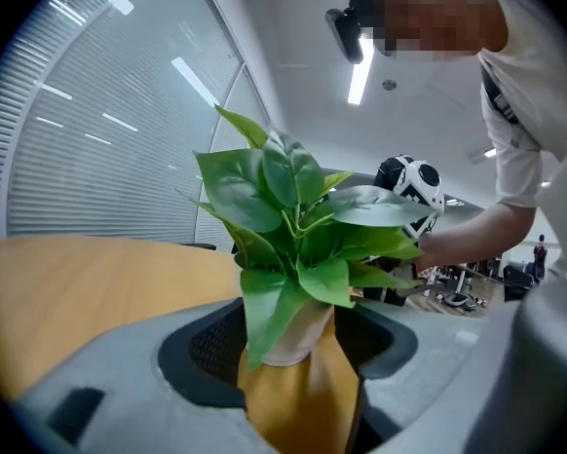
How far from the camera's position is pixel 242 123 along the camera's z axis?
0.367 feet

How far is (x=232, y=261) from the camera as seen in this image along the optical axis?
1.427ft

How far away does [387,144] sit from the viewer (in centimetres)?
262.0

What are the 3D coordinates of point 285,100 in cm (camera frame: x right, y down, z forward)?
(1.0, -253.6, 242.7)

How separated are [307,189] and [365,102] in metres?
3.37

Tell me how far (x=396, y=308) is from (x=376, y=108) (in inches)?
138.98

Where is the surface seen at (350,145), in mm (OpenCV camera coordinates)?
(1466, -1829, 2847)

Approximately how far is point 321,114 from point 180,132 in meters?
3.06

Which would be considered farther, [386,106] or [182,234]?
[386,106]

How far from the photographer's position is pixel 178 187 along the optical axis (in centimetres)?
86.0

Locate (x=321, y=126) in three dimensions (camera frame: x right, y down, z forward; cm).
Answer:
(82.6, -231.5, 291.3)

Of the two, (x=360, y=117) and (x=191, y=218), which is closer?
(x=191, y=218)

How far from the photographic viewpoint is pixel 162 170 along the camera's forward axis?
0.71 metres

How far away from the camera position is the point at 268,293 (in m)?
0.08

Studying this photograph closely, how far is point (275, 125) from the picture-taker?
2.25m

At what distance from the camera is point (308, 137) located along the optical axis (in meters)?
3.03

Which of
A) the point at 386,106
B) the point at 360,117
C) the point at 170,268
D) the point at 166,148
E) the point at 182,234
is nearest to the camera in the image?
the point at 170,268

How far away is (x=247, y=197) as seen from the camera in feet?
0.31

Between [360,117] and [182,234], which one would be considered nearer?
[182,234]

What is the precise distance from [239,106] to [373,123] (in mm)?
2873

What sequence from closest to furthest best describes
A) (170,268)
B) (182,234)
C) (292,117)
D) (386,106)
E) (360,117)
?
(170,268)
(182,234)
(386,106)
(360,117)
(292,117)

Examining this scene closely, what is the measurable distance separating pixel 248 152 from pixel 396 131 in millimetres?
3824

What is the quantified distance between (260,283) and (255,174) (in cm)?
7.1
